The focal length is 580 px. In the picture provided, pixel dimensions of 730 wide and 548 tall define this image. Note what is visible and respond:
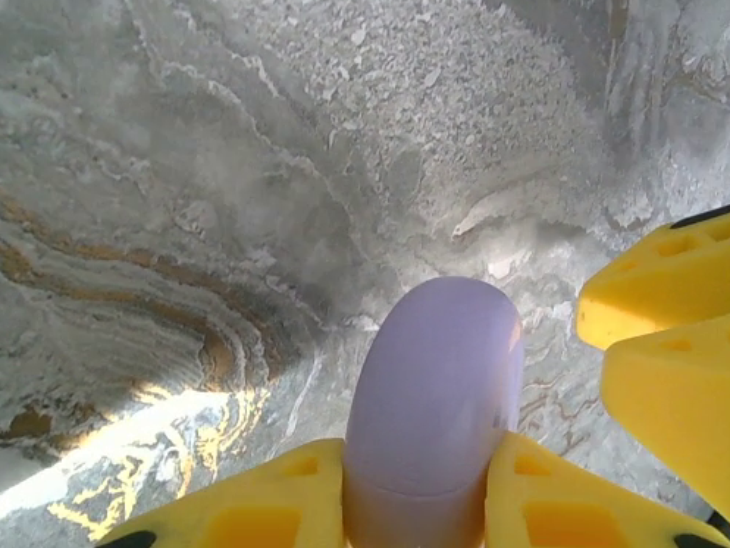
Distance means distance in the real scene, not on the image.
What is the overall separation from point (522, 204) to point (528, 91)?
3.2 cm

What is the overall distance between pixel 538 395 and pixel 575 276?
0.144 feet

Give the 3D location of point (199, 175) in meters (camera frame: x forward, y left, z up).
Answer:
(0.102, 0.029, 0.017)

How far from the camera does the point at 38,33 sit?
0.082 m

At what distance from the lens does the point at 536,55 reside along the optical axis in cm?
15.6

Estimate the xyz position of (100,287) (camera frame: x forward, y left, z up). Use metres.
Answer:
(0.096, 0.043, -0.002)

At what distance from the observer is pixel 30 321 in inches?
3.57

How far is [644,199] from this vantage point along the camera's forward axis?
0.221 m

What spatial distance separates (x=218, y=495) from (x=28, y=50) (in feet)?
0.217

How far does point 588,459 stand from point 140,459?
0.656 ft

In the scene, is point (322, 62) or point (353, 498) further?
point (322, 62)

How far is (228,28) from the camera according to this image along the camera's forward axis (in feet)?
0.325

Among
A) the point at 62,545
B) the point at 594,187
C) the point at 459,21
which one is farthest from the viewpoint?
the point at 594,187

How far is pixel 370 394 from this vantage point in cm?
7.8

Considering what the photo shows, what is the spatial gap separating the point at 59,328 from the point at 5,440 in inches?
0.74

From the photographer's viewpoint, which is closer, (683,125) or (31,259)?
(31,259)

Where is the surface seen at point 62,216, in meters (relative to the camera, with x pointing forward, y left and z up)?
(0.090, 0.046, 0.009)

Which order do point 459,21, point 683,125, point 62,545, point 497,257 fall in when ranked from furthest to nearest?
1. point 683,125
2. point 497,257
3. point 459,21
4. point 62,545

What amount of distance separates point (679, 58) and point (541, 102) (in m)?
0.095

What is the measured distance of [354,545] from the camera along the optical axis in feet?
0.263

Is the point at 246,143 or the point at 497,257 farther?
the point at 497,257

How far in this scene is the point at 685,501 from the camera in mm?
367

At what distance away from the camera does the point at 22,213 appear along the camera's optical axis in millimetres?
86
